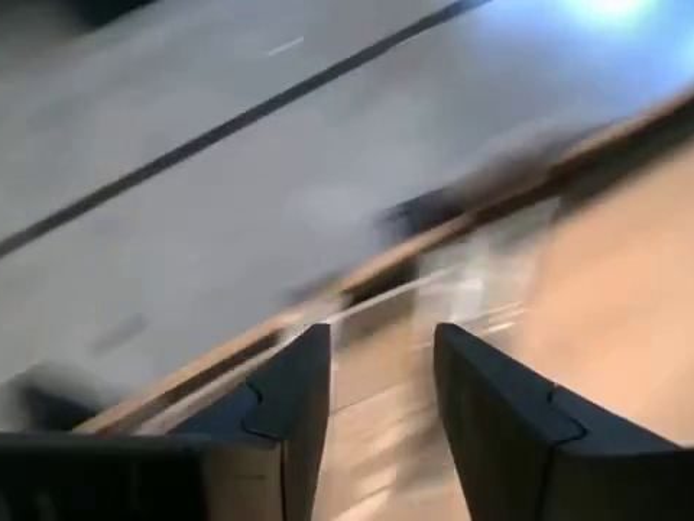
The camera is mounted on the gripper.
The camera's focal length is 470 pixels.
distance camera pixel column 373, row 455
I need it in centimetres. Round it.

approx. 21 centimetres

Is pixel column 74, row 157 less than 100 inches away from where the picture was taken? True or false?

true

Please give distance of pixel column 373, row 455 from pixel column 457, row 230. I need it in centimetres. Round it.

approx. 12 centimetres

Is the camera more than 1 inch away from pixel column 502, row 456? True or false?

true

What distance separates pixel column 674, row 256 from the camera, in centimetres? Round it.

approx. 25 centimetres

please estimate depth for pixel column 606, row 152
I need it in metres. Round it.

approx. 0.27 metres

